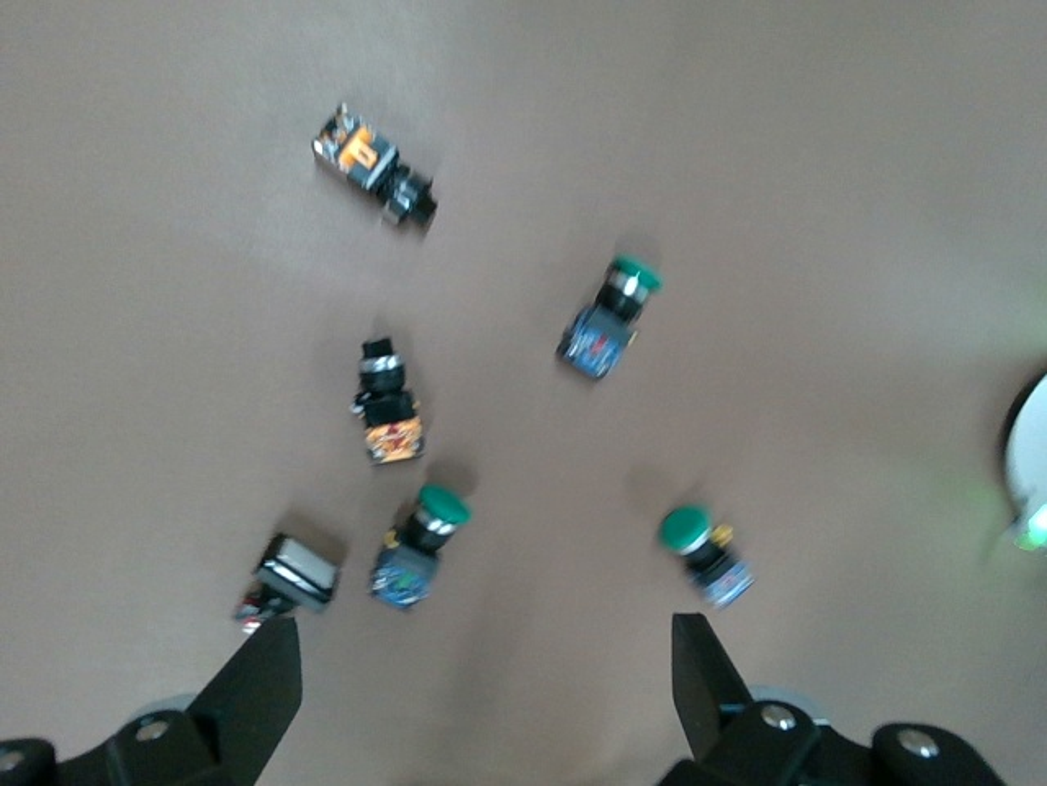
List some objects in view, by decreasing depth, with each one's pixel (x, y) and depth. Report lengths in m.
- small robot with green cap: [689, 533], 0.455 m
- small robot with green cap: [597, 338], 0.412 m
- small robot with green cap: [404, 570], 0.409 m
- black robot with orange label: [347, 144], 0.356 m

